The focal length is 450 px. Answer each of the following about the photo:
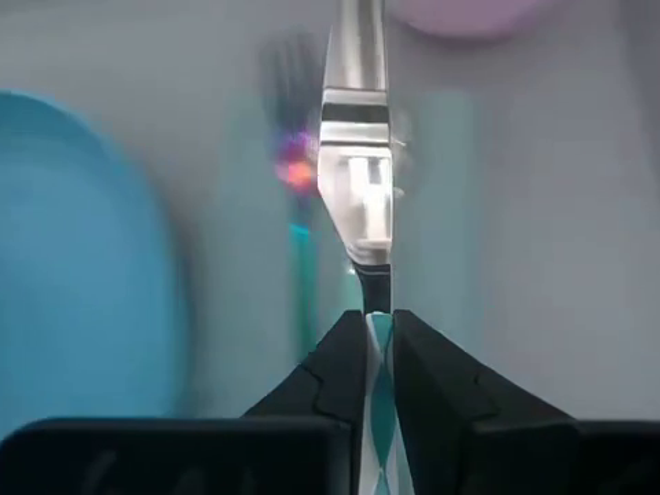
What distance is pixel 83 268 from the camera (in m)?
0.21

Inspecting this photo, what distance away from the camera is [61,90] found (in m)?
0.26

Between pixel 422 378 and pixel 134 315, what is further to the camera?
pixel 134 315

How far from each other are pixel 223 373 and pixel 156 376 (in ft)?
0.10

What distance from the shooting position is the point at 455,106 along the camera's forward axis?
20.0 cm

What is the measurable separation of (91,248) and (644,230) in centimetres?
24.1

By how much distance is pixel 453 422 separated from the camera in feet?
0.20

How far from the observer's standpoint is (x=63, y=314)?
8.31 inches

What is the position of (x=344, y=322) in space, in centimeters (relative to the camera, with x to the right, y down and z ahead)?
(0.3, 1.6, 9.6)

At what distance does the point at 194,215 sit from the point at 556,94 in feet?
0.56

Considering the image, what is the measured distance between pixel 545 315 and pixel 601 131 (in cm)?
8.1

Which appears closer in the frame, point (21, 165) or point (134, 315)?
point (134, 315)

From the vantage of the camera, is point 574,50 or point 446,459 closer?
point 446,459

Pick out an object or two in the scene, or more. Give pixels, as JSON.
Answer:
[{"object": "knife", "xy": [358, 193]}]

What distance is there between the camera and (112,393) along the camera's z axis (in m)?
0.20

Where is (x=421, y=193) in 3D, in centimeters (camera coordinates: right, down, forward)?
(3.9, -2.3, 19.3)

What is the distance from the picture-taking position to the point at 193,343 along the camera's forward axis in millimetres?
196

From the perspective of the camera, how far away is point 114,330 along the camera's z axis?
7.99 inches
